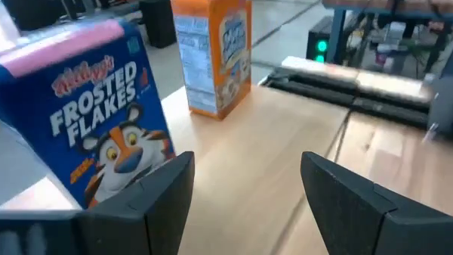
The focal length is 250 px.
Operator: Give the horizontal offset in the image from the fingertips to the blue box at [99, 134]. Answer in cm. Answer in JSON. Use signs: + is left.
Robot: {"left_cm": 8.1}
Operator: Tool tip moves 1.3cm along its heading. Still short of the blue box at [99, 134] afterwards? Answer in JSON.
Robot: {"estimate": true}
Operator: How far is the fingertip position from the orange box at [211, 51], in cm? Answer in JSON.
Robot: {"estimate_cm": 13.0}
